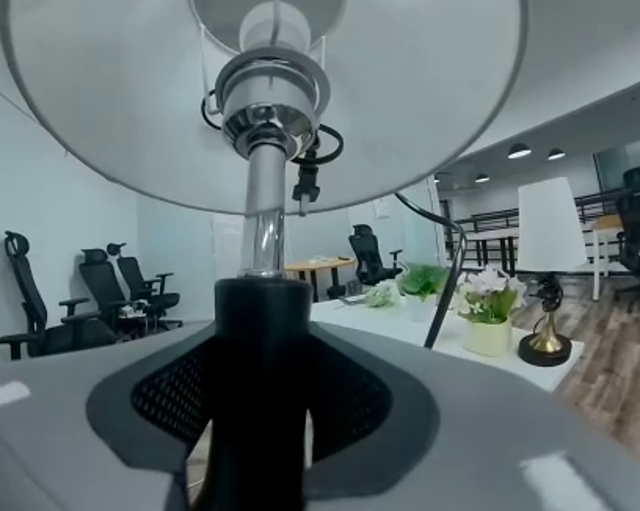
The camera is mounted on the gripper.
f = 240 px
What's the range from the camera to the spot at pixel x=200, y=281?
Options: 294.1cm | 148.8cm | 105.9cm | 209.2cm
294.1cm
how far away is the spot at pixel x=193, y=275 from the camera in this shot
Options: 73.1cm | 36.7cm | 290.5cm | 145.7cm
290.5cm
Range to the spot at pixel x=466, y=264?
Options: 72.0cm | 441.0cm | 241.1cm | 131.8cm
441.0cm
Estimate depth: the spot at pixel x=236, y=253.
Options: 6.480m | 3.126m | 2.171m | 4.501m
3.126m
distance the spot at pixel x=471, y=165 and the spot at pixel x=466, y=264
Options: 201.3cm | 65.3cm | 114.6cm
201.3cm
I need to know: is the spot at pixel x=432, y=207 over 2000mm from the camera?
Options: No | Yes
Yes
